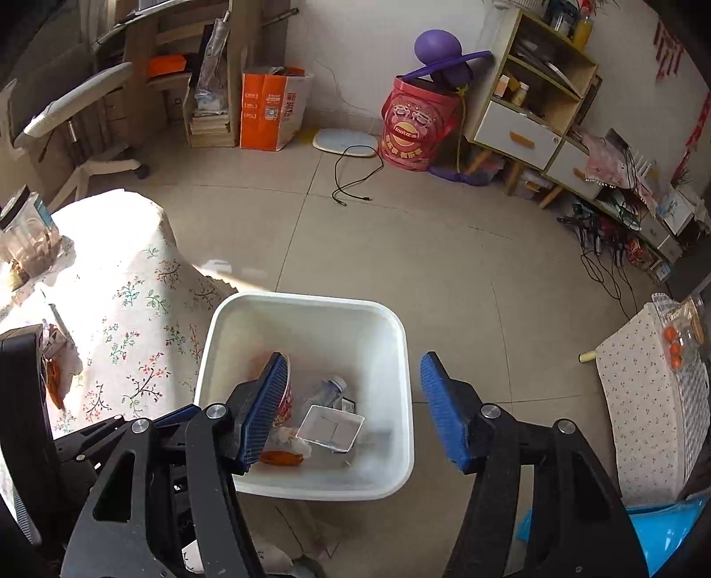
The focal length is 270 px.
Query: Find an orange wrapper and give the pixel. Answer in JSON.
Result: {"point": [282, 457]}
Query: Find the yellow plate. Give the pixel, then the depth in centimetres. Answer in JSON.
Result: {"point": null, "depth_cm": null}
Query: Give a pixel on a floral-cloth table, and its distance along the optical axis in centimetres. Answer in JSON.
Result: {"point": [133, 303], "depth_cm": 27.5}
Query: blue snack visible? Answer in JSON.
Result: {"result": false}
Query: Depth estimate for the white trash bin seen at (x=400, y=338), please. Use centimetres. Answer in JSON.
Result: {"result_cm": 31.0}
